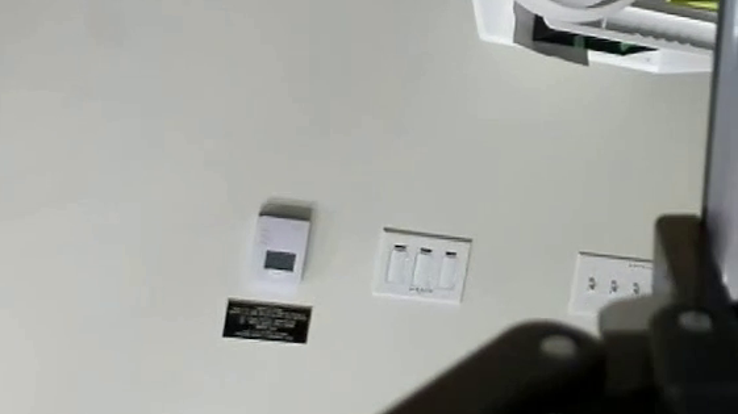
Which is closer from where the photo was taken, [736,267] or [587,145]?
[736,267]

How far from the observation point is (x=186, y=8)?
1.757 metres

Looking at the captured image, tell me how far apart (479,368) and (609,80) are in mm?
1829

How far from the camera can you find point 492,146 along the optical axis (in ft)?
6.130

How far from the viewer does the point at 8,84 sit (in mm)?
1742

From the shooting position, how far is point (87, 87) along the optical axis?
5.777ft

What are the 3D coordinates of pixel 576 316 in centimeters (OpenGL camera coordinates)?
(42.6, -22.6, -195.4)

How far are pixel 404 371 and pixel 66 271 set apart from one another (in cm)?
63.7

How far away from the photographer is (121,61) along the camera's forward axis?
176.1 cm

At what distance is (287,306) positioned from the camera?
6.173 feet

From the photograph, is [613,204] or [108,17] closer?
[108,17]

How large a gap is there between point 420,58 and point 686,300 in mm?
1717

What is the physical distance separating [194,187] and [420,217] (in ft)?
1.360

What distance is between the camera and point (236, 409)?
190.3 cm

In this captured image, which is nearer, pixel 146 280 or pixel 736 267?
pixel 736 267

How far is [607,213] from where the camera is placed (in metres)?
1.916

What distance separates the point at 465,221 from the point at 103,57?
27.85 inches

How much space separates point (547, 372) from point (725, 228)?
5.5 cm

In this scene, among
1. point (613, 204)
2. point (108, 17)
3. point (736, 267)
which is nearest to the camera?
point (736, 267)

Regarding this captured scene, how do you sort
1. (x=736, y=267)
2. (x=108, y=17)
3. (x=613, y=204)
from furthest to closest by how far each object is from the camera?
(x=613, y=204) → (x=108, y=17) → (x=736, y=267)

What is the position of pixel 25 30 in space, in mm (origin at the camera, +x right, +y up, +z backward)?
(-558, 295, -1730)

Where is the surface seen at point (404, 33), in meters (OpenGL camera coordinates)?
(0.068, 0.324, -1.810)

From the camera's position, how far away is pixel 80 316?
1835mm
